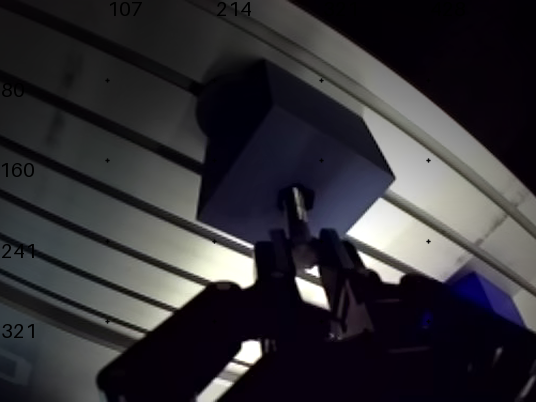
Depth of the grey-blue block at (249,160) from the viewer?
7.5 inches
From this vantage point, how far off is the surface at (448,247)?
13.1 inches
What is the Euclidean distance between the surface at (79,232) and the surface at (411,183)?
10.2 inches
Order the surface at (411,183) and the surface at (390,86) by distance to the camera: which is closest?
the surface at (390,86)
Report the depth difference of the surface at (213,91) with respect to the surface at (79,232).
-2.9 inches
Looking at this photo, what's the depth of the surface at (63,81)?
9.0 inches
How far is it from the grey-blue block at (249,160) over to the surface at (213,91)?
2.5 inches
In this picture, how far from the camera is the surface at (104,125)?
9.9 inches
